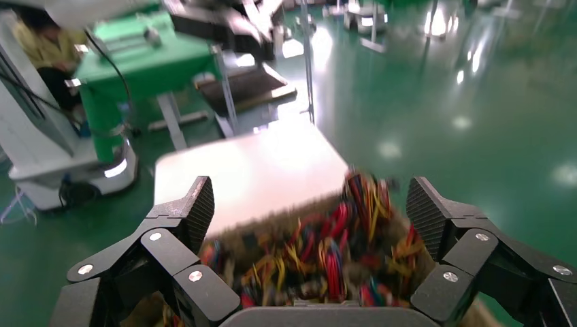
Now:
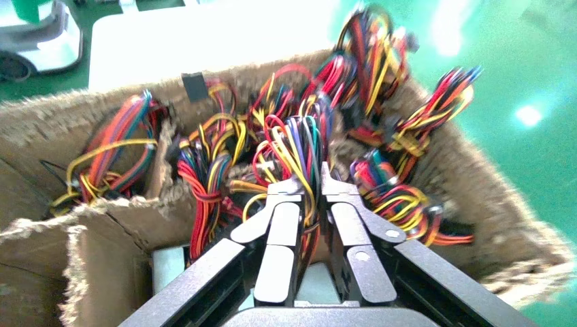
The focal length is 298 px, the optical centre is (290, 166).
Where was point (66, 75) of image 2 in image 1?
[123, 195]
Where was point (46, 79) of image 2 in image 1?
[107, 200]
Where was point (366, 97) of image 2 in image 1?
[367, 229]
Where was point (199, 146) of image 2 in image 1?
[254, 282]
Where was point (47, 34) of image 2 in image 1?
[113, 163]
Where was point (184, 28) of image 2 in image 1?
[225, 159]
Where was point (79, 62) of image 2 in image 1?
[135, 183]
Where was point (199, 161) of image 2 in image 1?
[255, 293]
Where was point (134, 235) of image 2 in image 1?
out of view
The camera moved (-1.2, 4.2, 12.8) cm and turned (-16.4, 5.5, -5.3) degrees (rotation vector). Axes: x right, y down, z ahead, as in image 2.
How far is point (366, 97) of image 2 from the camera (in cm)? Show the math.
Match in image 1: (367, 229)
Lens distortion: small
Corrected for the turn = (367, 229) rotated by (16.4, -5.5, 5.3) degrees = (334, 148)
Shift in y = 148 − 97 = 51 px
Pixels from centre = 148 − 166 = -18 px
Depth = (focal length × move down − pixels from centre × move ahead) / shift = (298 × 4.2 − (-18) × 12.8) / 51 = (1251.6 − (-230.4)) / 51 = 1482 / 51 = 29.1 cm
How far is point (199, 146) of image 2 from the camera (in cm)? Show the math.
Match in image 1: (254, 282)
Lens distortion: small
Corrected for the turn = (254, 282) rotated by (16.4, -5.5, 5.3) degrees = (221, 188)
Shift in y = 188 − 146 = 42 px
Pixels from centre = 188 − 166 = 22 px
Depth = (focal length × move down − pixels from centre × move ahead) / shift = (298 × 4.2 − 22 × 12.8) / 42 = (1251.6 − 281.6) / 42 = 970 / 42 = 23.1 cm
